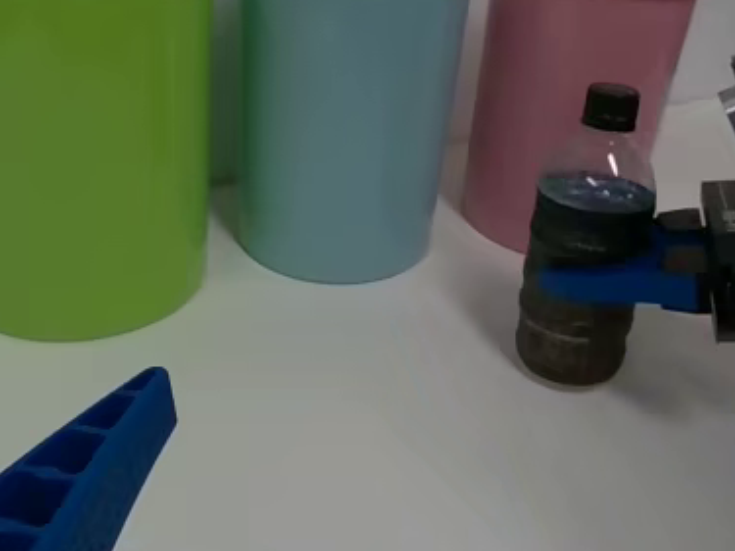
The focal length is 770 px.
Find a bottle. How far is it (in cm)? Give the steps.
Position in the image: (600, 195)
Endpoints: (531, 224), (647, 243)
Size in pixels = sqrt((647 - 531)^2 + (243 - 224)^2) = 118 px
Real size ≈ 6.0 cm
Depth = focal length * real size / size in pixels = 770 * 6.0 / 118 = 39.2 cm
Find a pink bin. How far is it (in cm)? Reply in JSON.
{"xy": [547, 26], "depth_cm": 51.1}
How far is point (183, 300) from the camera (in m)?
0.46
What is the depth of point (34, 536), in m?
0.10
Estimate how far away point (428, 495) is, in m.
0.37
